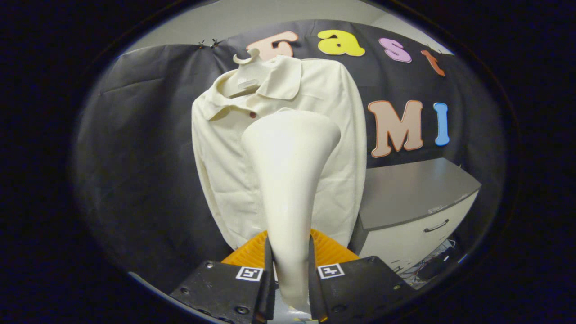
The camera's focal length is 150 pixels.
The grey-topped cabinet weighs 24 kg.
Please report the distance between the lens and the cream shirt located at x=225, y=180. Give it in mm. Roughly is fine.

The distance from the camera to the cream shirt located at x=225, y=180 comes out to 321 millimetres.

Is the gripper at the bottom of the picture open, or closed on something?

The gripper is closed on a smooth, cream-coloured object that widens towards the top.

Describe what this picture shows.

A robot gripper holds a smooth cream object that flares at the top in front of a hanging cream shirt, with a grey-topped cabinet to the right and colourful letters on a dark backdrop.

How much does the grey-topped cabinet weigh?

The grey-topped cabinet weighs 24 kg.

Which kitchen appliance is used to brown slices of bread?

A toaster

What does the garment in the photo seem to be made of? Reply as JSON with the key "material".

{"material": "fabric"}

